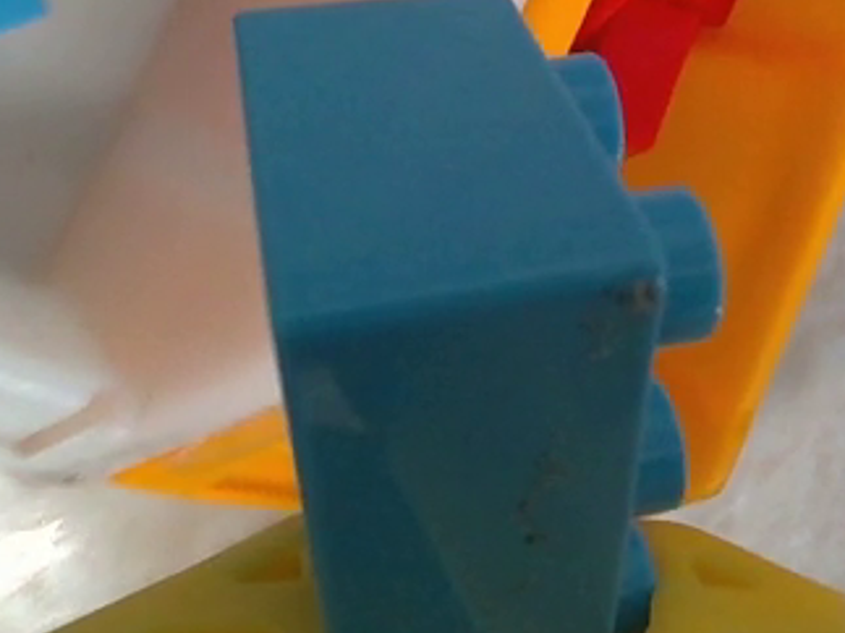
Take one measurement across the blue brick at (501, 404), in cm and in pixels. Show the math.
Physical span ≈ 1.9 cm
Endpoints: (291, 432), (651, 385)
Span in the image = √((651 − 291)² + (432 − 385)²) = 363 px
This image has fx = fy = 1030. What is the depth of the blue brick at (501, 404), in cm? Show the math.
Distance = focal length × physical span ÷ span in the image = 1030 × 1.9 ÷ 363 = 5.4 cm
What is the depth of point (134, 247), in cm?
17.6
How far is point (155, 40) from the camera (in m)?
0.195
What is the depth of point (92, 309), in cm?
17.6
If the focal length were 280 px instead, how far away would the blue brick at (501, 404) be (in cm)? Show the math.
Distance = focal length × physical span ÷ span in the image = 280 × 1.9 ÷ 363 = 1.5 cm
